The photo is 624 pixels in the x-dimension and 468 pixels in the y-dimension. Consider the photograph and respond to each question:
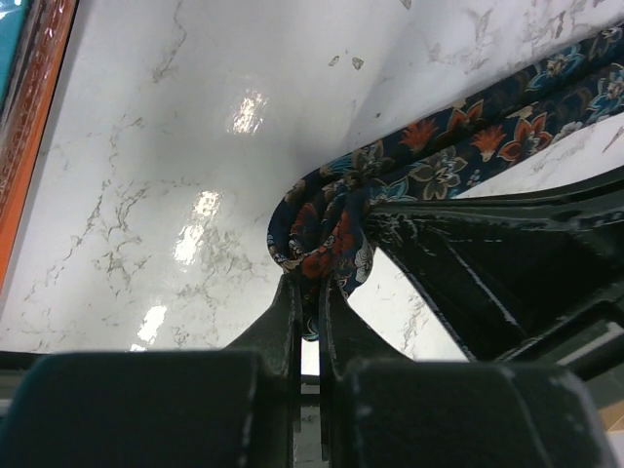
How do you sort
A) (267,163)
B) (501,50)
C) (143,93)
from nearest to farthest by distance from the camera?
(143,93) → (267,163) → (501,50)

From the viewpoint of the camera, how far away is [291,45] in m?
0.154

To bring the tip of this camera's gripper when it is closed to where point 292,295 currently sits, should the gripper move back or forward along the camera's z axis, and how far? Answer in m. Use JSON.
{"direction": "back", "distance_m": 0.031}

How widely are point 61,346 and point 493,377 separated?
0.206 m

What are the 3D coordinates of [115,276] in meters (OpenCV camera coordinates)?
(-0.092, 0.019, 0.173)

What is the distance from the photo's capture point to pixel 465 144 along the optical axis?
7.66 inches

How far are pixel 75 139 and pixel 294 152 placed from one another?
88 mm

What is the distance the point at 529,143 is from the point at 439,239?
0.101m

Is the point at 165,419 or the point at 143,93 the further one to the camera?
the point at 143,93

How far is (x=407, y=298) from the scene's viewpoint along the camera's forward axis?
27.1cm

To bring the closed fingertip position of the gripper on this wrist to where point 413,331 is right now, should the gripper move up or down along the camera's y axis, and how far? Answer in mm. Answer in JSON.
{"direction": "down", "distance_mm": 55}

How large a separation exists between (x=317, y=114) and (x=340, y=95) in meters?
0.014

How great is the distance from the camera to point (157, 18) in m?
0.131

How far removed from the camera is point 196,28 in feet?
0.452

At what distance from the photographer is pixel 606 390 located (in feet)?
0.388

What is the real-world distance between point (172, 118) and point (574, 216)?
5.78 inches

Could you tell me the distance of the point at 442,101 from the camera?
0.648ft

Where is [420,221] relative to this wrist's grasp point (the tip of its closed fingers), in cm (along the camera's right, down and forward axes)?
(4.3, -2.4, 0.6)

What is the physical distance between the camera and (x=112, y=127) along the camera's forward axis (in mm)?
143

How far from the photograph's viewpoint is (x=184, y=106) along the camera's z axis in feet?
0.490

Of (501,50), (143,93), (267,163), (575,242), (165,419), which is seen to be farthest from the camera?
(501,50)

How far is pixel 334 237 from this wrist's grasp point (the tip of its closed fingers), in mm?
20

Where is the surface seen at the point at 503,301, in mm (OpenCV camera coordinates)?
(68, 24, 139)

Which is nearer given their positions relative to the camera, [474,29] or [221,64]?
[221,64]

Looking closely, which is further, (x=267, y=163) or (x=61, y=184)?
(x=267, y=163)

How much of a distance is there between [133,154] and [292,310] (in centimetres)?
9.6

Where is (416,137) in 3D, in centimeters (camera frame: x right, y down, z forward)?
(5.0, -5.0, 19.3)
